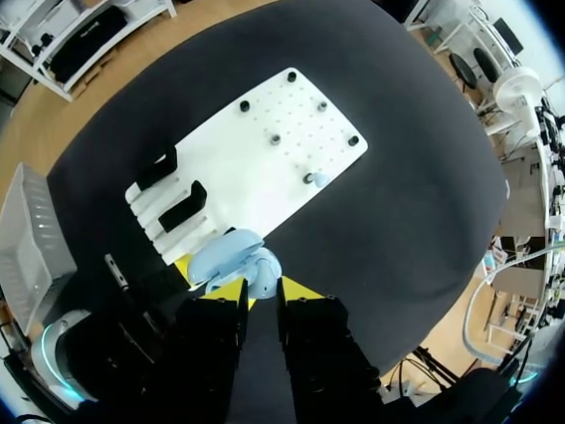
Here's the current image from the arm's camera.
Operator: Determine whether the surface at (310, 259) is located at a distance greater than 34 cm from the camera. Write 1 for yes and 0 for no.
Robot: 0
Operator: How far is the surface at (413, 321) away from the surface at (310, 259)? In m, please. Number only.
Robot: 0.219
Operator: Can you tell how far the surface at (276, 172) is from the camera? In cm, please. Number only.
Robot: 24.3
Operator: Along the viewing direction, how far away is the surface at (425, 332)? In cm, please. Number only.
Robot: 26.2
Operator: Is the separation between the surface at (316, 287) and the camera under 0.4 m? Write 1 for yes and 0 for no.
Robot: 1
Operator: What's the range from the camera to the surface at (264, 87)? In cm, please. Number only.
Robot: 24.7
